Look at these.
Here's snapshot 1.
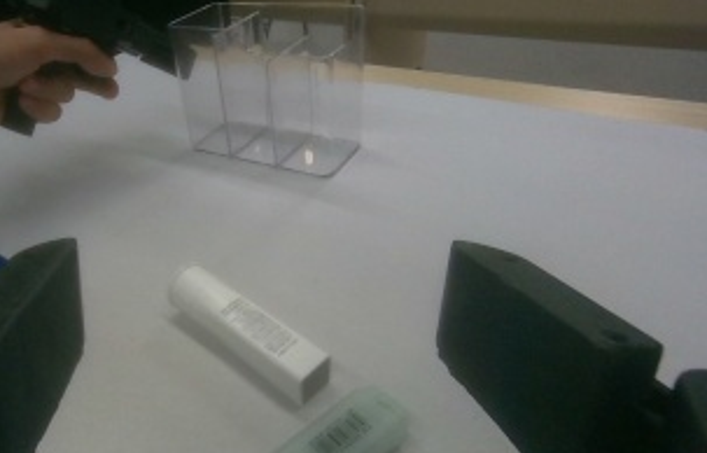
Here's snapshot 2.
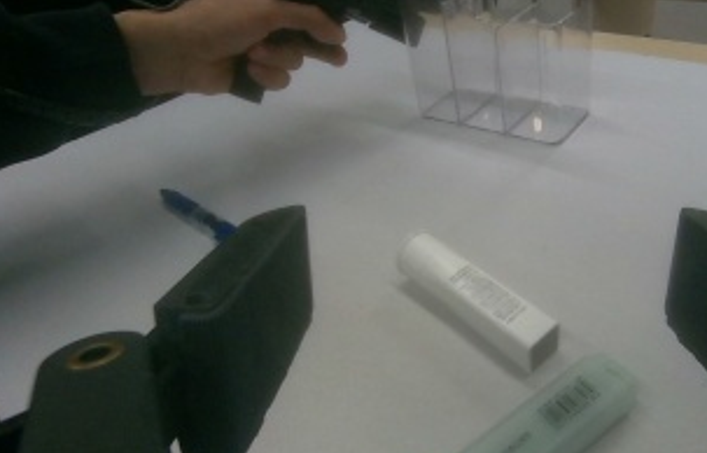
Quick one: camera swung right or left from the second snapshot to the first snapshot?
right

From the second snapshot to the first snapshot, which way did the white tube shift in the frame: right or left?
left

